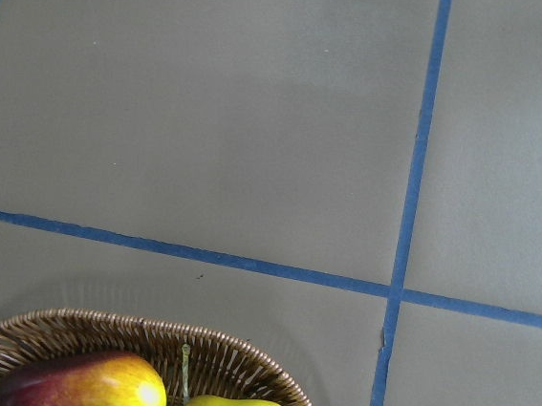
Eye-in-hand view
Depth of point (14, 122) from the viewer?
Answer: Point (14, 122) is at a depth of 387 mm.
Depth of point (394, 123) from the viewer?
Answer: Point (394, 123) is at a depth of 373 mm.
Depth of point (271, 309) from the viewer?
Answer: Point (271, 309) is at a depth of 362 mm.
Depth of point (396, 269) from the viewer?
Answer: Point (396, 269) is at a depth of 361 mm.
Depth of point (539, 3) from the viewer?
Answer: Point (539, 3) is at a depth of 377 mm.
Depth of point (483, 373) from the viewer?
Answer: Point (483, 373) is at a depth of 351 mm.
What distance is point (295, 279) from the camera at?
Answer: Point (295, 279) appears at a camera distance of 364 mm.
